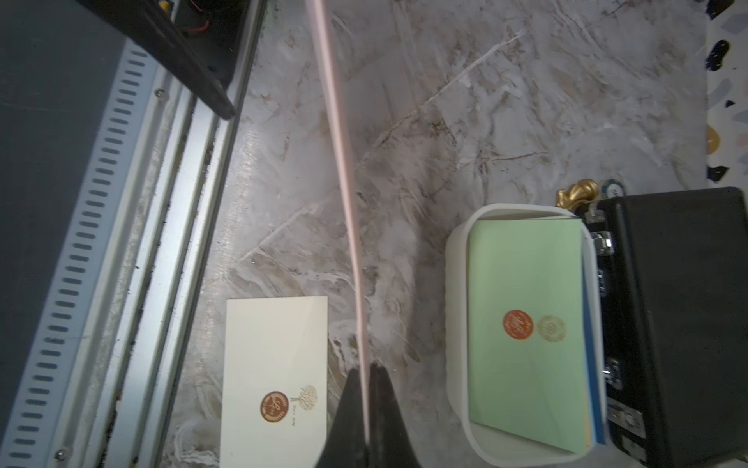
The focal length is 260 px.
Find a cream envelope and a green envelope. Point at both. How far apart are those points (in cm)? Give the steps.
Cream envelope: at (274, 415), depth ≈ 28.2 cm
Green envelope: at (526, 361), depth ≈ 28.5 cm
Difference in the image plane ≈ 27.8 cm
Depth difference = 28.5 - 28.2 = 0.3 cm
Straight-line distance = sqrt(difference in the image plane^2 + depth difference^2) = sqrt(27.8^2 + 0.3^2) = 27.8 cm
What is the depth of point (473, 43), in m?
0.371
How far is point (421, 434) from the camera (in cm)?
30.7
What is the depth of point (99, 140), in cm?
28.3
